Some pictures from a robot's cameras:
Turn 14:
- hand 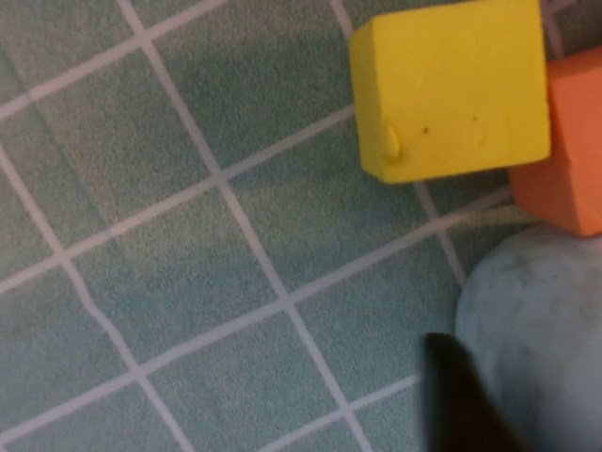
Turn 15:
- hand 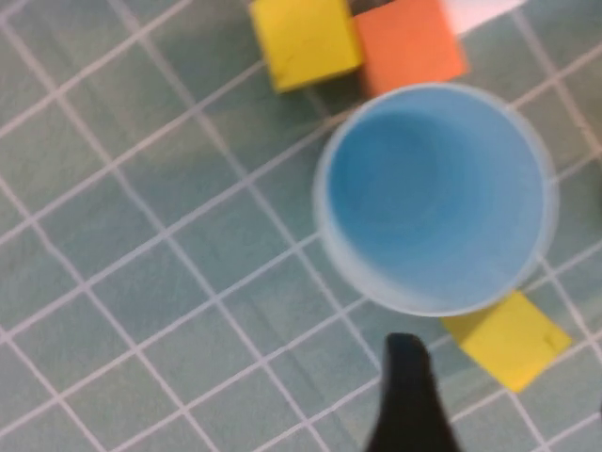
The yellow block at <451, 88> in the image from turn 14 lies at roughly 11.7 cm from the camera.
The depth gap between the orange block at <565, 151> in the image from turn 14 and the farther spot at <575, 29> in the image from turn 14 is 3.0 cm.
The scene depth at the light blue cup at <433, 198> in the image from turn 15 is 26.5 cm.
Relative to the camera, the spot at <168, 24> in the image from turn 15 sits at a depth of 25.2 cm.
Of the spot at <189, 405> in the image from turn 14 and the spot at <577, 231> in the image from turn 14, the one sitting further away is the spot at <189, 405> in the image from turn 14.
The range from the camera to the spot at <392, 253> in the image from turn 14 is 16.0 cm.
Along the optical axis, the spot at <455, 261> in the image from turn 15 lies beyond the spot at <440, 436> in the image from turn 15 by 14.4 cm.
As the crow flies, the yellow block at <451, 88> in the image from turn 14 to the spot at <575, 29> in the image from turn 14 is 5.9 cm.
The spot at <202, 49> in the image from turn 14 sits 14.7 cm from the camera.
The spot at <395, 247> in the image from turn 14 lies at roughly 16.0 cm from the camera.
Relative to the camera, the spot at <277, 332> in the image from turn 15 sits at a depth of 27.7 cm.
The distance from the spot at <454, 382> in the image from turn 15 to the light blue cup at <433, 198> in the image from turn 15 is 9.4 cm.
